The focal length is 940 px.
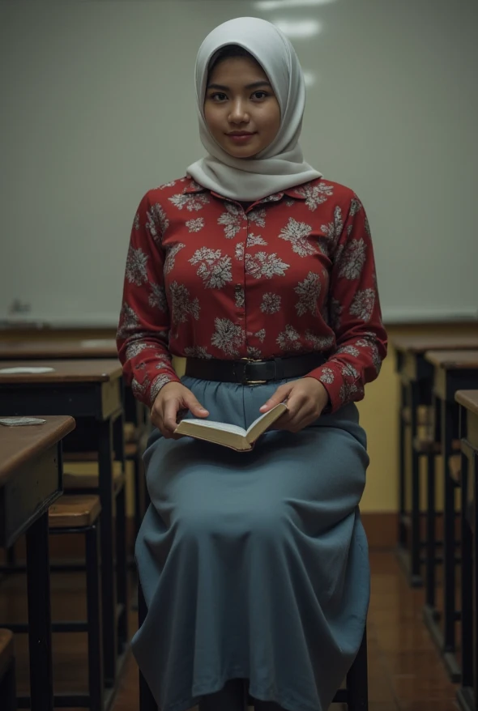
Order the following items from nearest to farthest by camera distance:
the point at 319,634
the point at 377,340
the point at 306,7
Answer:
the point at 319,634 → the point at 377,340 → the point at 306,7

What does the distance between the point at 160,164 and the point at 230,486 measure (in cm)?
270

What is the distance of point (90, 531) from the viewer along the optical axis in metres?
2.29

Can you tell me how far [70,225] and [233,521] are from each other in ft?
9.16

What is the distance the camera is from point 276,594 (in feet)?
4.84

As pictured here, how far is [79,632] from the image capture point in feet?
9.93

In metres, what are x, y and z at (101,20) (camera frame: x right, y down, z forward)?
(-0.58, -1.42, 3.98)

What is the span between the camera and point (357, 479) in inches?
68.4

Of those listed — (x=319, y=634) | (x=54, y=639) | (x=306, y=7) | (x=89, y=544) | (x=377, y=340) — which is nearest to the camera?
(x=319, y=634)

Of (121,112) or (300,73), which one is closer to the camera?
(300,73)

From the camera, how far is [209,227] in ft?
5.94

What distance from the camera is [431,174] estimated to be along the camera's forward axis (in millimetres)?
4032

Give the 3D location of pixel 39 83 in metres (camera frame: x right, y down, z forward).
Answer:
(-0.85, -1.16, 4.01)

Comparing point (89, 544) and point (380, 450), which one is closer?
point (89, 544)

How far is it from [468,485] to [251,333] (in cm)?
76

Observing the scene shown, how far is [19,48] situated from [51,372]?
2227 millimetres

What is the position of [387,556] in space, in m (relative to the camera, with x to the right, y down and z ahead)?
(0.62, 0.85, 3.92)

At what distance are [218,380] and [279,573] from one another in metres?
0.45

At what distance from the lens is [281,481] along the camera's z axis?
5.17 ft

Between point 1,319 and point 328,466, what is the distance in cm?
270

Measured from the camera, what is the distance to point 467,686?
2376 millimetres

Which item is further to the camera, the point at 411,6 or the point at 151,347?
the point at 411,6

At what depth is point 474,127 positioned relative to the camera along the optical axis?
4002 mm
